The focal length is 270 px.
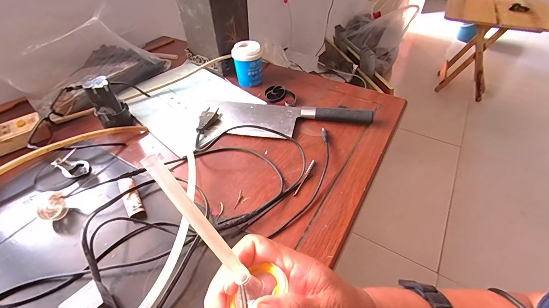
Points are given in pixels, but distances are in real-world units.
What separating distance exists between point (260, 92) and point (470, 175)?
1338mm

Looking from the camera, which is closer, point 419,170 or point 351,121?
point 351,121

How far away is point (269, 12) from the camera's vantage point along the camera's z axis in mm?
1322

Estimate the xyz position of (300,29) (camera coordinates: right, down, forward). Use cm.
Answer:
(13.3, -62.7, 135.9)

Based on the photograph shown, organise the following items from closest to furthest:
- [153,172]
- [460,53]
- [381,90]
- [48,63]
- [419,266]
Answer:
[153,172]
[48,63]
[419,266]
[381,90]
[460,53]

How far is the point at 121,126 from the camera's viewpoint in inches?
17.87

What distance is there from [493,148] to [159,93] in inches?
59.54

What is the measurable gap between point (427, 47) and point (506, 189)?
1.480 m

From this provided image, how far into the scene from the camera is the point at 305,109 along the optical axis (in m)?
0.473

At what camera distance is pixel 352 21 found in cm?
206.1

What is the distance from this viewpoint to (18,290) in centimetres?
28.3

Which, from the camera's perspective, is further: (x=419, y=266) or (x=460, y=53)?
(x=460, y=53)

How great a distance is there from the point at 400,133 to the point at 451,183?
1.186ft

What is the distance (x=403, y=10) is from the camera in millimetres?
1680

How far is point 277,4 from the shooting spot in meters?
1.276

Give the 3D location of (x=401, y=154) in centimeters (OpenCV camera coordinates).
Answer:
(71.5, 0.3, 152.5)

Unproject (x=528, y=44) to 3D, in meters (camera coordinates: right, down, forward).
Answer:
(1.719, -0.739, 1.826)

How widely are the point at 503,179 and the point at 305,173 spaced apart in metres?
1.385

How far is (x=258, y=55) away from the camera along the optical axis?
49.7cm

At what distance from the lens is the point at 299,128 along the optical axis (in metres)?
0.461

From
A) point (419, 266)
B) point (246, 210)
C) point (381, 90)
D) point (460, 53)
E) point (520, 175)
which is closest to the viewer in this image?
point (246, 210)

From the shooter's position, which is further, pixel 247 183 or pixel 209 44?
pixel 209 44

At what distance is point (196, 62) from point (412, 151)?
4.250 ft
